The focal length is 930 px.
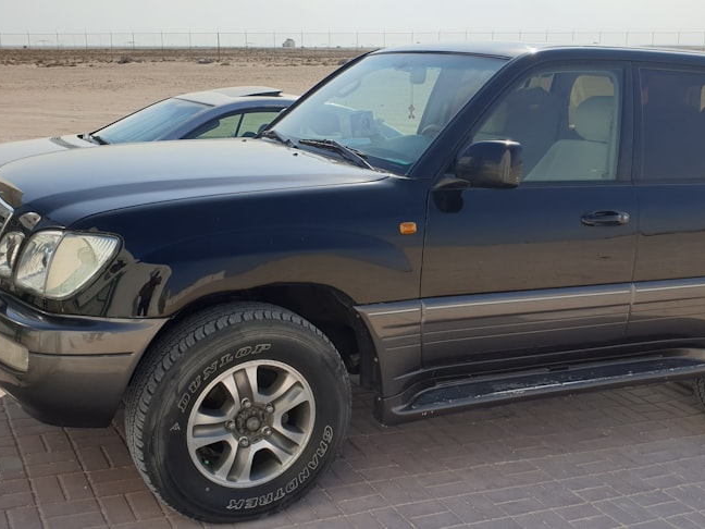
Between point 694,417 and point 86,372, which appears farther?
point 694,417

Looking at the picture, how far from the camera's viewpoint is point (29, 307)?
3.57 metres

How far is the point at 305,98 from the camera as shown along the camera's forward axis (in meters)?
5.38

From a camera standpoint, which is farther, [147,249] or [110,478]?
[110,478]

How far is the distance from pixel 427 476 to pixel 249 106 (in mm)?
4299

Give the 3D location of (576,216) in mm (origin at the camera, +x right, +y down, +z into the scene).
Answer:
(1044, -226, 4324)

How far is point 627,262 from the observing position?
4.47 metres

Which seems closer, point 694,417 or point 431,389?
point 431,389

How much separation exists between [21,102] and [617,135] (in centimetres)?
2519

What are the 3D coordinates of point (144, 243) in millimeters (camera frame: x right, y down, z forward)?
(-774, -79, 3480)

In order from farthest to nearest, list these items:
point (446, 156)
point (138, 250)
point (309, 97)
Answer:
point (309, 97), point (446, 156), point (138, 250)

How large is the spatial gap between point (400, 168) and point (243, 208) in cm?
82

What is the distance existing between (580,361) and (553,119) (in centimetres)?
121

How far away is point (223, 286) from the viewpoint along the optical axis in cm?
363

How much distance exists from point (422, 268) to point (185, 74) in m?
43.5

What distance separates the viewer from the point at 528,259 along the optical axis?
423 centimetres

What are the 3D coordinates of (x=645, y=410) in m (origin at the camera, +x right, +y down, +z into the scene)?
(1.74, 0.87, 5.48)

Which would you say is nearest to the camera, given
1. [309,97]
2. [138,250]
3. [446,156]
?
[138,250]

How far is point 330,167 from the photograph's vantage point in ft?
13.8

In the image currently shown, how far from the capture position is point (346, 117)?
4.81 meters

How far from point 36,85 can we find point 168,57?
129ft

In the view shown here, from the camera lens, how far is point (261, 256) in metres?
3.65

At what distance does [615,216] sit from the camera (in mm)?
4413
